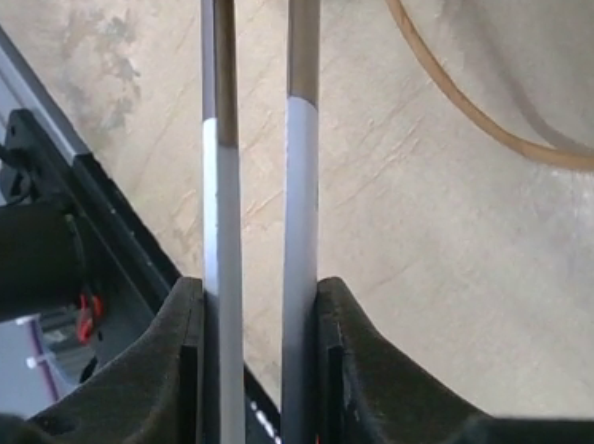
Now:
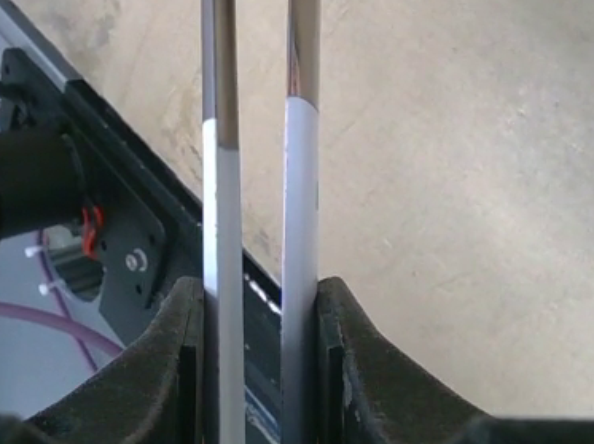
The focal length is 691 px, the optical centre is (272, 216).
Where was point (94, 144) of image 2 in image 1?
[99, 230]
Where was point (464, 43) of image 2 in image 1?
[530, 228]
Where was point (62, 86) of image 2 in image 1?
[70, 160]
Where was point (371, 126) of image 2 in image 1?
[411, 287]
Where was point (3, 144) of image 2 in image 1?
[1, 223]
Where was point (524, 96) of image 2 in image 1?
out of view
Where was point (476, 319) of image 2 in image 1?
out of view
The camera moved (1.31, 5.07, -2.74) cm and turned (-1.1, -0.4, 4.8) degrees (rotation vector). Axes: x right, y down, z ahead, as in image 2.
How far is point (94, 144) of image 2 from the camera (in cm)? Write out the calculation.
In image 1: (99, 230)
Lens distortion: small
Without the rotation = (99, 230) rotated by (1.1, 0.4, -4.8) degrees = (105, 231)
Disparity in y = 231 - 144 = 87 px
Pixels from centre = 231 - 216 = 15 px
Depth = (focal length · move down - pixels from centre · move ahead) / disparity = (691 · 5.07 - 15 · (-2.74)) / 87 = (3503.37 - (-41.1)) / 87 = 3544.47 / 87 = 40.7 cm
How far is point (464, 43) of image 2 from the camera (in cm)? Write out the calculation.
In image 1: (530, 228)
Lens distortion: small
Without the rotation = (530, 228) rotated by (1.1, 0.4, -4.8) degrees = (535, 193)
Disparity in y = 193 - 43 = 150 px
Pixels from centre = 193 - 216 = -23 px
Depth = (focal length · move down - pixels from centre · move ahead) / disparity = (691 · 5.07 - (-23) · (-2.74)) / 150 = (3503.37 - 63.02) / 150 = 3440.35 / 150 = 22.9 cm
